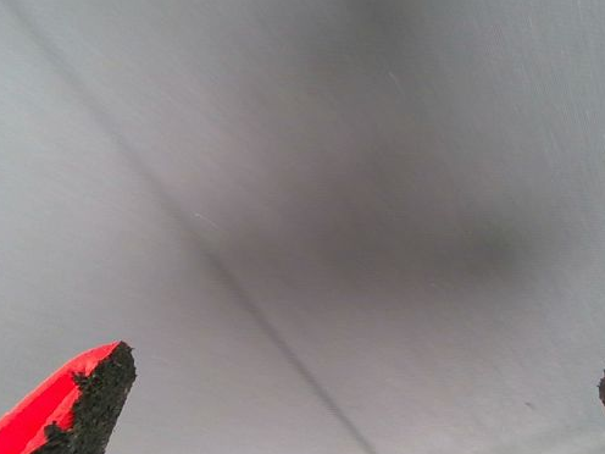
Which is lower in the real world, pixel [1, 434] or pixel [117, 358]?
Pixel [117, 358].
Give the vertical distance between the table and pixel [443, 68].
Around 0 mm.
